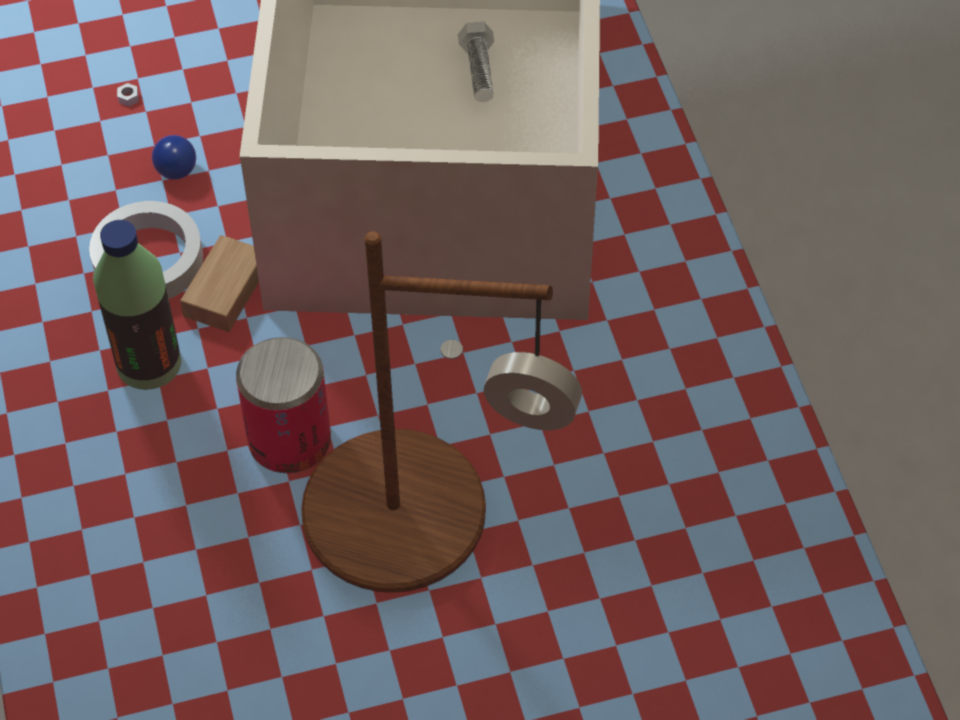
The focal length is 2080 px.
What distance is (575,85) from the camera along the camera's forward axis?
2.08m

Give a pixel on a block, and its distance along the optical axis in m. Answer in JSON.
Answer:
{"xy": [222, 284], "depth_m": 1.911}

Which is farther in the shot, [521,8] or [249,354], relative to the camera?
[521,8]

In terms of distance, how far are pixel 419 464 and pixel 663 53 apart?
1.45m

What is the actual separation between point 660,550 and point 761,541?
8.7cm

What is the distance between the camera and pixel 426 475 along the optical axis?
180.8 centimetres

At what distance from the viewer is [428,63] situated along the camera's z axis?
2.10 metres

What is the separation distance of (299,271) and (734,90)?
4.445ft

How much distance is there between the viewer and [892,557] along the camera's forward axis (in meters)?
2.63

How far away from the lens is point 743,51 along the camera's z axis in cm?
312.1

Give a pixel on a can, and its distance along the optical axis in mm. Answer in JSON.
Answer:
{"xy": [284, 404], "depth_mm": 1737}

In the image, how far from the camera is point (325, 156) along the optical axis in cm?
174.5

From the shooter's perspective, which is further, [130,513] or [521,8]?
[521,8]

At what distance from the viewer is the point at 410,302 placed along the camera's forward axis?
190.7 centimetres

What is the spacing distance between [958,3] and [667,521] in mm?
1638

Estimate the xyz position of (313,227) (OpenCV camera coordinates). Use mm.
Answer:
(-146, -116, 1821)

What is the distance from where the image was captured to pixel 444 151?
1747mm

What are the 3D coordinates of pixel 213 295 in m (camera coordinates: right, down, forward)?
(-0.244, -0.059, 1.904)

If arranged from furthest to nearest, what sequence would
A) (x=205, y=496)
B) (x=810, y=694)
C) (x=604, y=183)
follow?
(x=604, y=183), (x=205, y=496), (x=810, y=694)
